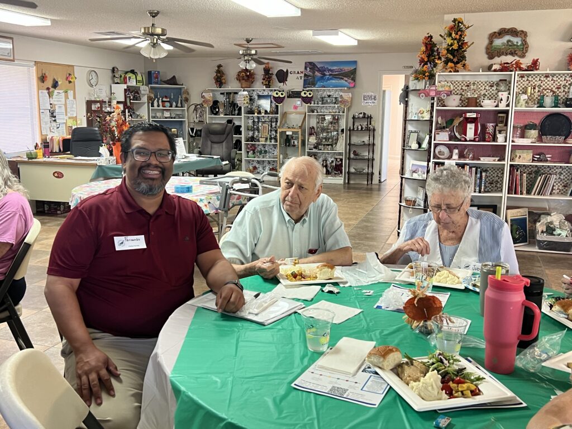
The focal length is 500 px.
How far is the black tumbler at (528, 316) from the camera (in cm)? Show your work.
Edges: (532, 275), (526, 348)
True size ≈ 21.6 cm
Size in the image = sqrt((532 - 526)^2 + (348 - 275)^2) = 73 px
Distance = focal length * true size / size in the image = 500 * 21.6 / 73 = 147.9 cm
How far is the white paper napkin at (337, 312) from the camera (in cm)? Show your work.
Edges: (298, 312), (362, 310)
True size ≈ 22.7 cm
Size in the image = sqrt((362 - 298)^2 + (312 - 310)^2) = 64 px
Distance = focal length * true size / size in the image = 500 * 22.7 / 64 = 177.3 cm
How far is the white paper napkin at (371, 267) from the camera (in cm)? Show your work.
Edges: (341, 275), (390, 269)
True size ≈ 21.6 cm
Size in the image = sqrt((390 - 341)^2 + (275 - 269)^2) = 49 px
Distance = focal length * true size / size in the image = 500 * 21.6 / 49 = 220.4 cm
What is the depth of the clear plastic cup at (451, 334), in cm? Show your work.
Edges: (449, 315), (449, 354)
True size ≈ 11.0 cm
Size in the image = 354 - 315 = 39 px
Distance = focal length * true size / size in the image = 500 * 11.0 / 39 = 141.0 cm
